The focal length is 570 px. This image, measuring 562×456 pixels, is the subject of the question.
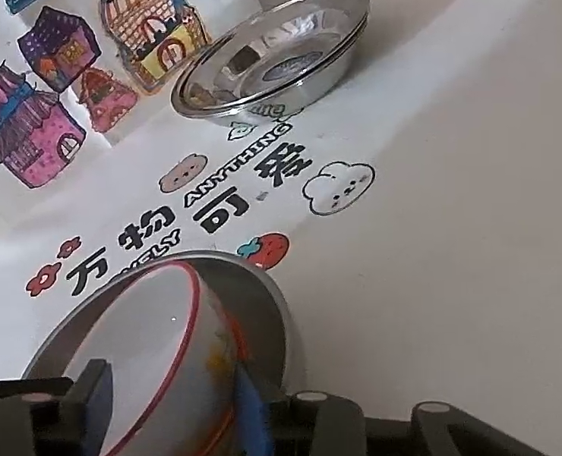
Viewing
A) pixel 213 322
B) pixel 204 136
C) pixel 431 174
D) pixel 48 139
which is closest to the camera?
pixel 213 322

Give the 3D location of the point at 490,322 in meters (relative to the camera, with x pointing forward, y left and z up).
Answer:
(0.200, -0.080, -0.034)

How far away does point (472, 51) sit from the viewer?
330mm

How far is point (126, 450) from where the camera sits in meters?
0.127

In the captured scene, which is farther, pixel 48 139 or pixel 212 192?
pixel 48 139

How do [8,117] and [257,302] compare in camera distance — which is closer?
[257,302]

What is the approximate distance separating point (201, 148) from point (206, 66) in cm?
8.4

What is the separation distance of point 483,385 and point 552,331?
3.2 cm

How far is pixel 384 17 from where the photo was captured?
0.420 metres

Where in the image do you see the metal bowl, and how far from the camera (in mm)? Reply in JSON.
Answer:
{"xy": [258, 309], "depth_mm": 176}

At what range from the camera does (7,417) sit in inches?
3.09

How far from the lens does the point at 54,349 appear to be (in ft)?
0.646

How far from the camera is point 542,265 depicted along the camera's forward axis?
20.5 centimetres

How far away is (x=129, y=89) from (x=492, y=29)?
0.304 metres

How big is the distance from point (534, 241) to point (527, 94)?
0.338ft

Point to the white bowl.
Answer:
[163, 363]

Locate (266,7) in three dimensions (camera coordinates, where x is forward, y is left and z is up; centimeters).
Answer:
(50.3, 0.7, 20.6)

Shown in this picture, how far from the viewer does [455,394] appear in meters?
0.186

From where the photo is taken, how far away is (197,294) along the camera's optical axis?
14.8 centimetres
